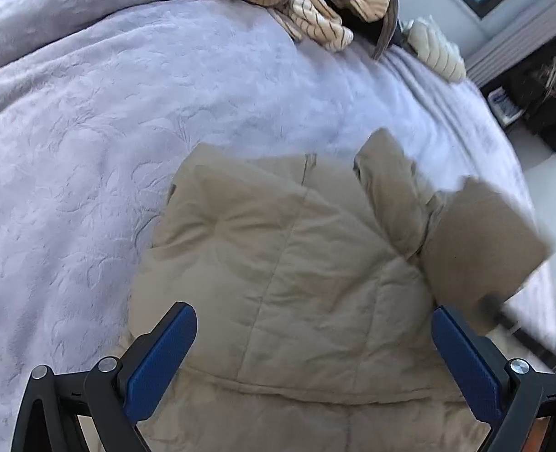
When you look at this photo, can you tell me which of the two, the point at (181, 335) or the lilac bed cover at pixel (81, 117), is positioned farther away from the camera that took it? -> The lilac bed cover at pixel (81, 117).
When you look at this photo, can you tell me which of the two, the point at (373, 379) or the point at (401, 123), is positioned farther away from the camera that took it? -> The point at (401, 123).
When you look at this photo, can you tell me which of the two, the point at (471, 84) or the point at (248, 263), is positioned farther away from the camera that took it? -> The point at (471, 84).
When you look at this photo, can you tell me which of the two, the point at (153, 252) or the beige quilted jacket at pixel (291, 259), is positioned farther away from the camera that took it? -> The beige quilted jacket at pixel (291, 259).
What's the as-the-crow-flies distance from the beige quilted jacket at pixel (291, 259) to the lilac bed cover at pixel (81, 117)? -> Approximately 0.257 m.
